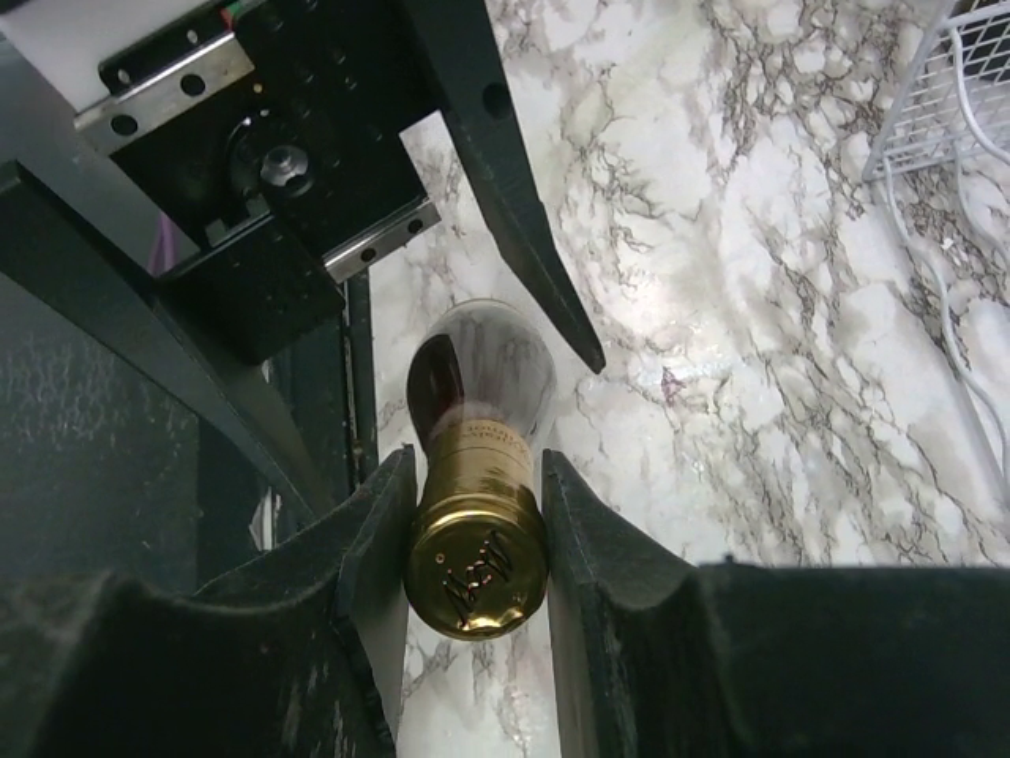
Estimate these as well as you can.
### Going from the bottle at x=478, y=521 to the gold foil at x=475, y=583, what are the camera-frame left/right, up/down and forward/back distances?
0.1 cm left, then 1.2 cm down, then 0.2 cm forward

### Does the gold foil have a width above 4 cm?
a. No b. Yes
a

